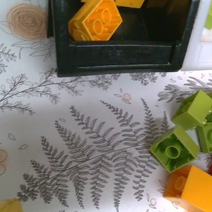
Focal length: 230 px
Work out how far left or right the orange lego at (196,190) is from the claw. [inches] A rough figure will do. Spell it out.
right by two inches
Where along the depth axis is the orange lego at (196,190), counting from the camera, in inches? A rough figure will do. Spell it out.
eight inches
